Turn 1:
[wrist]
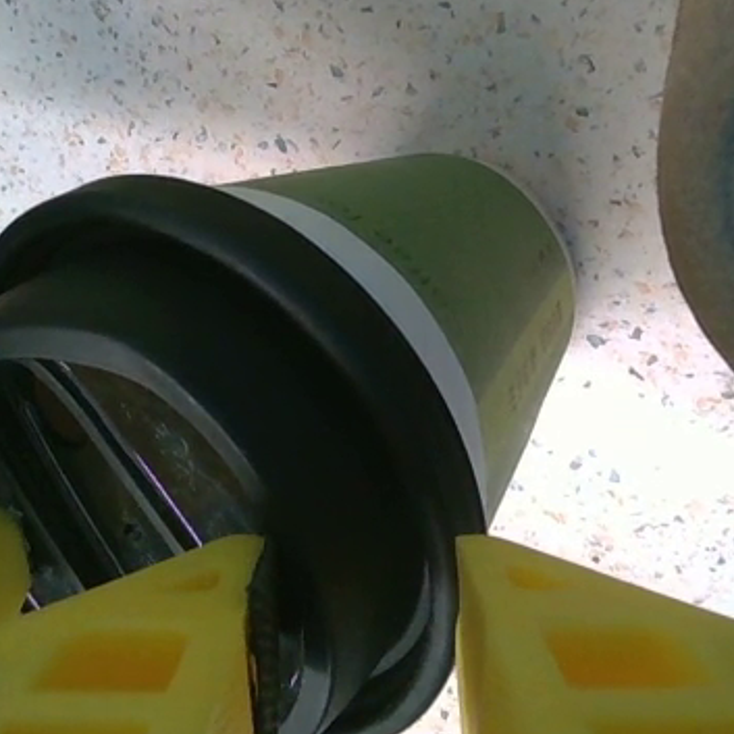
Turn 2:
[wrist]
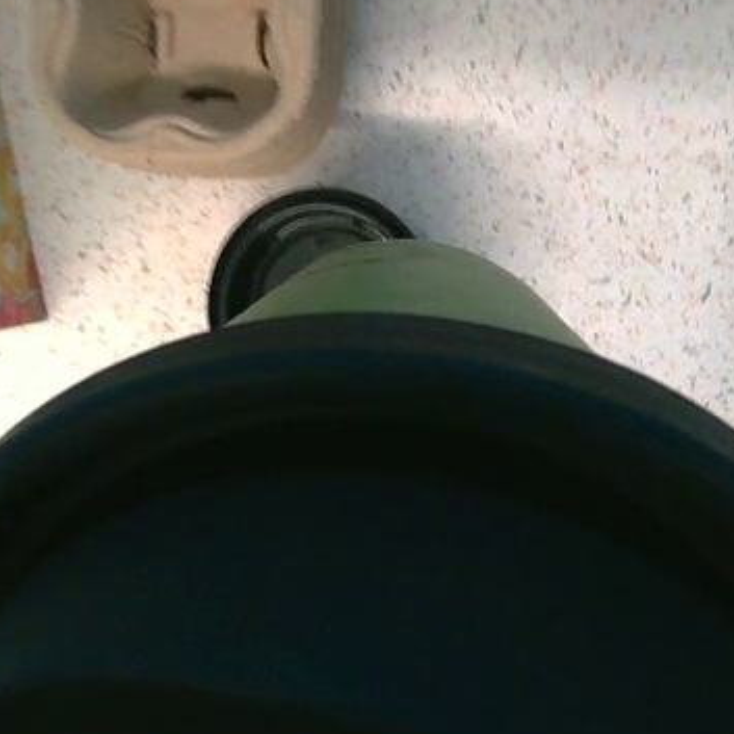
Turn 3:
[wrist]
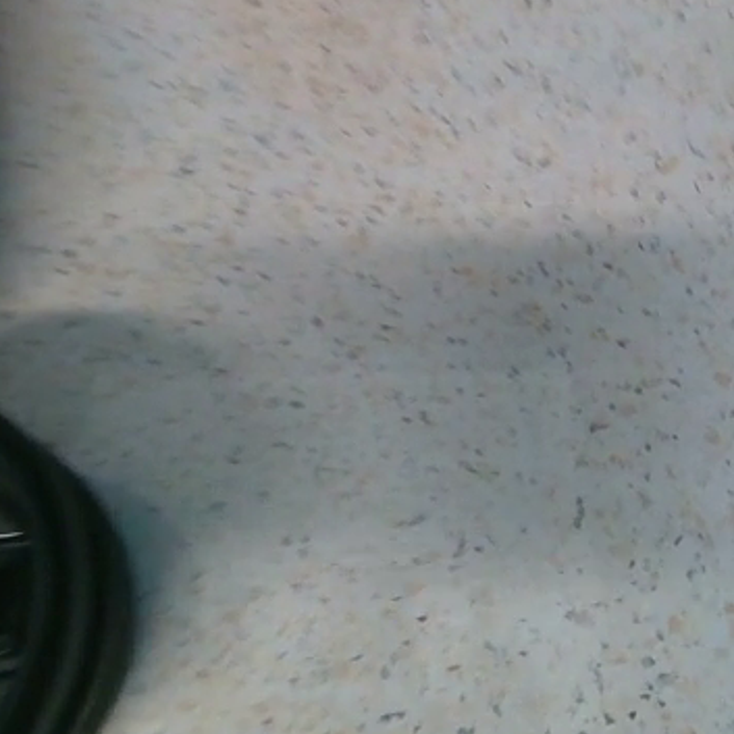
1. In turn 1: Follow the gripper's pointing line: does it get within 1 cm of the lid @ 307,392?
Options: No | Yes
No
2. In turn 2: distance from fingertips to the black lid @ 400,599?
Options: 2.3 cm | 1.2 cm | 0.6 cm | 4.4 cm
4.4 cm
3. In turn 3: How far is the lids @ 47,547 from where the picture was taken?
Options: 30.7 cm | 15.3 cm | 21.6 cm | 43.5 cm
15.3 cm
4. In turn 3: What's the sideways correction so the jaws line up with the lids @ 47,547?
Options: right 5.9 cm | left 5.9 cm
left 5.9 cm
